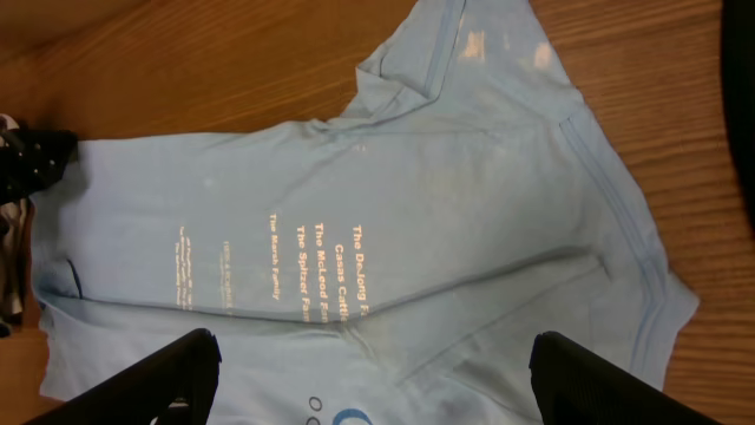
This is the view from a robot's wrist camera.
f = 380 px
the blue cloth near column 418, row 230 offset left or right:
37 millimeters right.
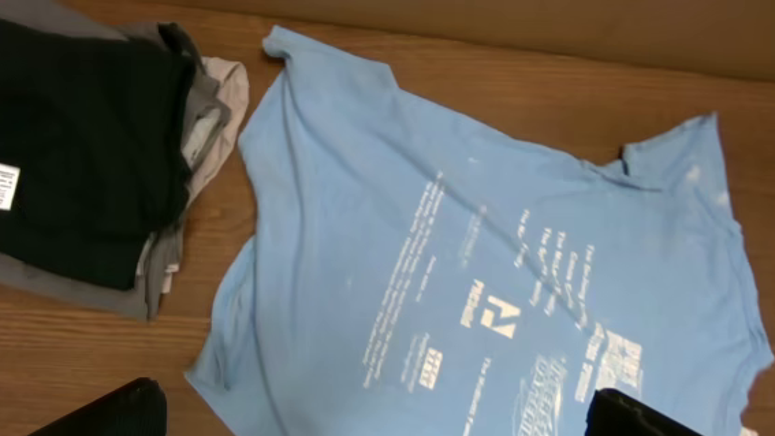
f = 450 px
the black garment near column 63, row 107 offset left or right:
259 millimeters left.
